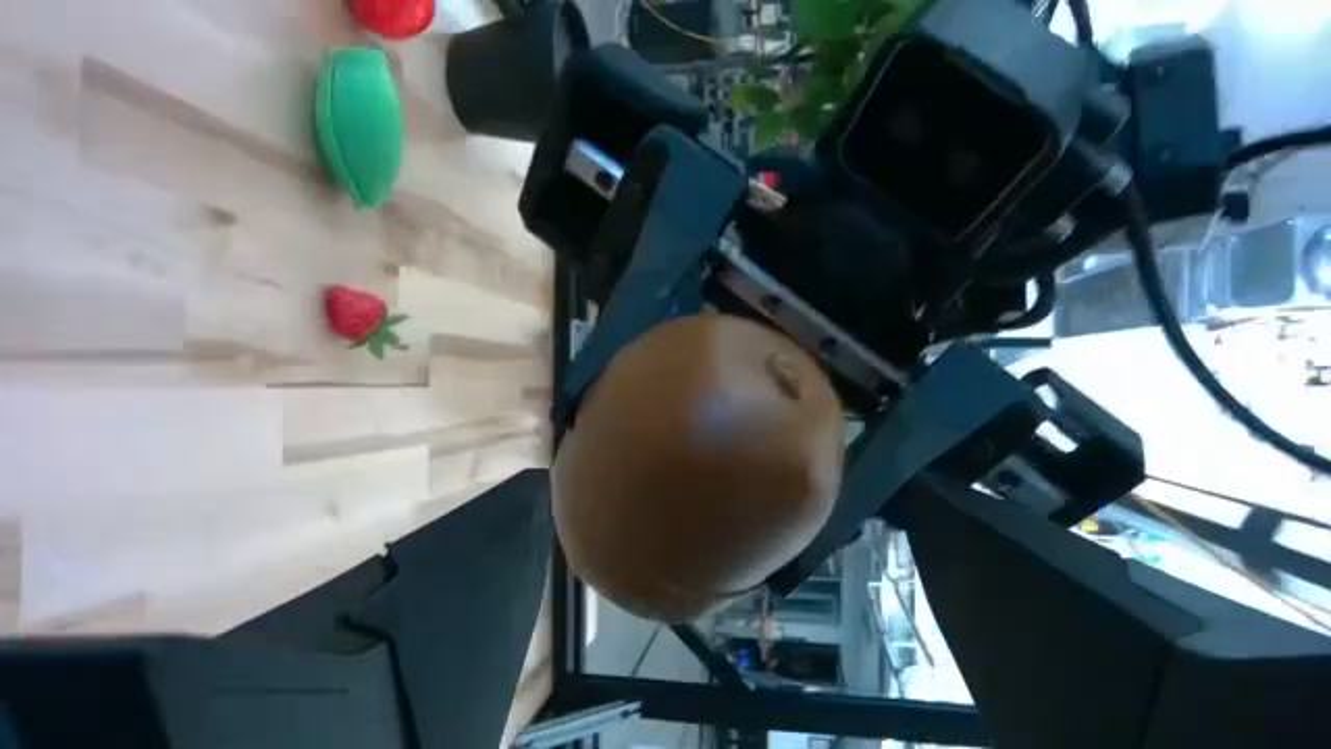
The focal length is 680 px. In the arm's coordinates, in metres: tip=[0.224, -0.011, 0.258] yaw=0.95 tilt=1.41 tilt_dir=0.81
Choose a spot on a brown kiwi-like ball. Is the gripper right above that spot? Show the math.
Brown kiwi-like ball: at (695, 475)
Going straight down, the gripper lands at: (733, 499)
Offset right in the image ≈ 0.002 m
Offset up in the image ≈ 0.003 m
Image right, in the arm's axes = (cos(yaw), sin(yaw)) = (cos(0.95), sin(0.95)) = (0.582, 0.813)
Image up, in the arm's axes = (-sin(yaw), cos(yaw)) = (-0.813, 0.582)
Move = offset right × image right + offset up × image up = 0.002 × (0.582, 0.813) + 0.003 × (-0.813, 0.582) = (-0.001, 0.003) m
New position = tip + move = (0.224, -0.011) + (-0.001, 0.003) = (0.223, -0.008) m
Length of the move = √((-0.001)² + 0.003²) = 0.003 m
Lined up (within 0.02 m)? 0.003 < 0.02, so yes
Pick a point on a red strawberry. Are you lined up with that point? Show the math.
Red strawberry: at (358, 315)
Going straight down, the gripper lands at: (733, 499)
Offset right in the image ≈ 0.251 m (measured parallel to the ground, though from here the point appears left of the landing spot)
Offset up in the image ≈ -0.083 m (measured parallel to the ground, though from here the point appears above the landing spot)
Image right, in the arm's axes = (cos(yaw), sin(yaw)) = (cos(0.95), sin(0.95)) = (0.582, 0.813)
Image up, in the arm's axes = (-sin(yaw), cos(yaw)) = (-0.813, 0.582)
Move = offset right × image right + offset up × image up = 0.251 × (0.582, 0.813) + (-0.083) × (-0.813, 0.582) = (0.214, 0.156) m
New position = tip + move = (0.224, -0.011) + (0.214, 0.156) = (0.438, 0.145) m
Length of the move = √(0.214² + 0.156²) = 0.265 m
Lined up (within 0.02 m)? 0.265 ≥ 0.02, so no
